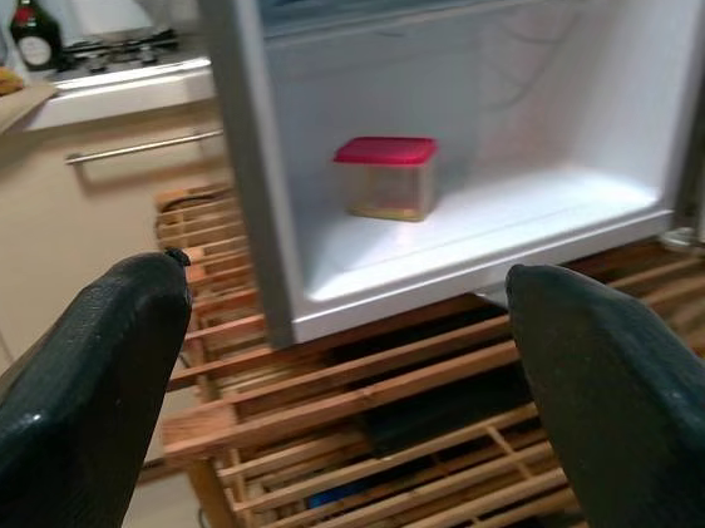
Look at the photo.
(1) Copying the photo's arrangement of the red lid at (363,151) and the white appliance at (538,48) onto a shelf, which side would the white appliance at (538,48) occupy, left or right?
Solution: right
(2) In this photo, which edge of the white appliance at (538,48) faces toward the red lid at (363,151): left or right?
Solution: left
